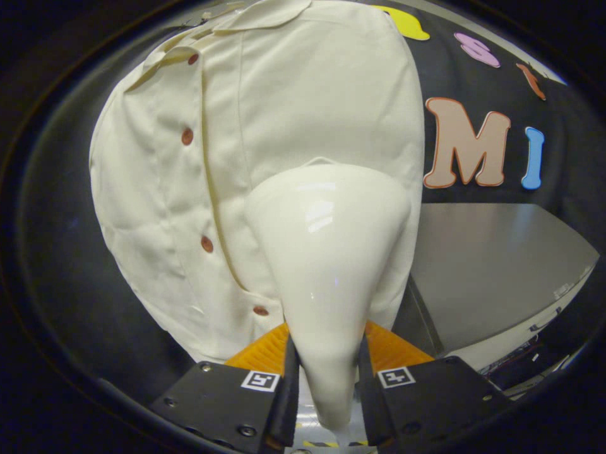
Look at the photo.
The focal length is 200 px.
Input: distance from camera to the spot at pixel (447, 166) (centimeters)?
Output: 40.6
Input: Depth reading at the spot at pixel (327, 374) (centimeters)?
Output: 8.6
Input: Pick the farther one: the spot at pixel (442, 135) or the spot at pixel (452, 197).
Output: spot at pixel (452, 197)
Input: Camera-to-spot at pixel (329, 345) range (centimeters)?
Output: 8.9
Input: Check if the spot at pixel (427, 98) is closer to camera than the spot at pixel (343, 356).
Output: No
